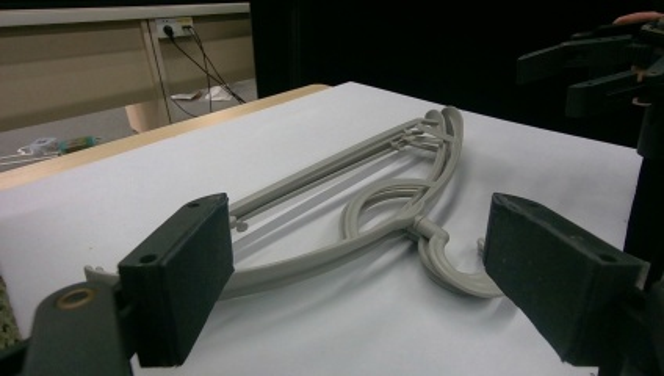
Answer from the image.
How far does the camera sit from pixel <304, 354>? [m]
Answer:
around 0.210 m
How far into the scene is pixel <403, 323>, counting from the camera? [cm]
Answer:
around 23.1 cm
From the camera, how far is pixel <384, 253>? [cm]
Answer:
around 28.9 cm
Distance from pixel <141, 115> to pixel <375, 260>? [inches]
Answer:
around 74.2 in
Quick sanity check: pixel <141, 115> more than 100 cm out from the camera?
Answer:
yes
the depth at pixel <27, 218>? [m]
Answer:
around 0.311 m
